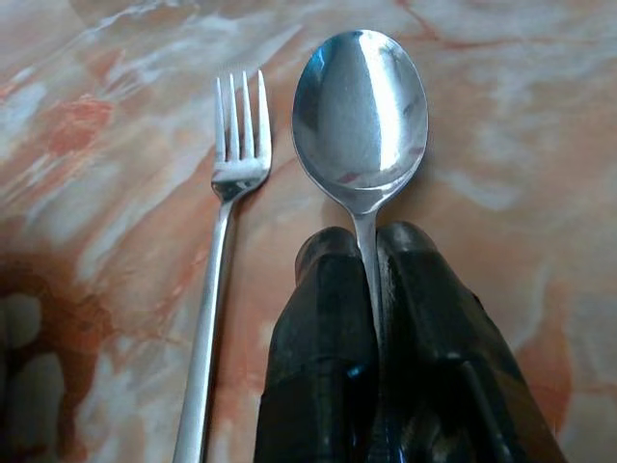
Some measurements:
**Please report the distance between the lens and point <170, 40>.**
That's 22.8 cm.

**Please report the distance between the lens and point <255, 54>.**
That's 19.9 cm.

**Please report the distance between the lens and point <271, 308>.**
That's 12.1 cm.

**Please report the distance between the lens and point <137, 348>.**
That's 12.5 cm.

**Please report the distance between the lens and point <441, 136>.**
That's 13.8 cm.

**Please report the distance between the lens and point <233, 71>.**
That's 19.5 cm.

